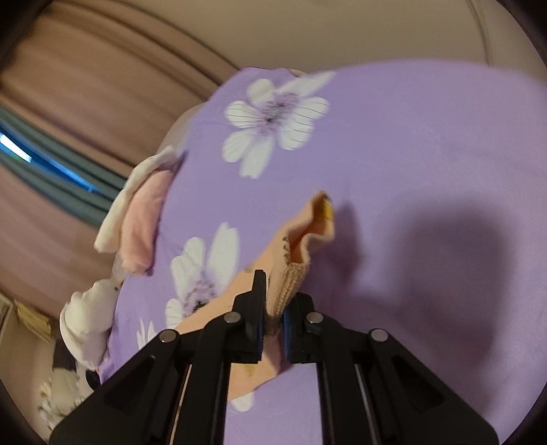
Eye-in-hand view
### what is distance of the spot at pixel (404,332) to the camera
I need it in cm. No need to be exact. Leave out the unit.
10

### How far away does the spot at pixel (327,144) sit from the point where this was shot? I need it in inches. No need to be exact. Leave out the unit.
8

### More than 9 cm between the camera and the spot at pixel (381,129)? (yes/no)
Yes.

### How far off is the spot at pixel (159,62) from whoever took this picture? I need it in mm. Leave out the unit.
752

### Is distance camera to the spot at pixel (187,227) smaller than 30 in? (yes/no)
Yes.

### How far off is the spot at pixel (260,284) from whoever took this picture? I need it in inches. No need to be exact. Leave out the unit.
4

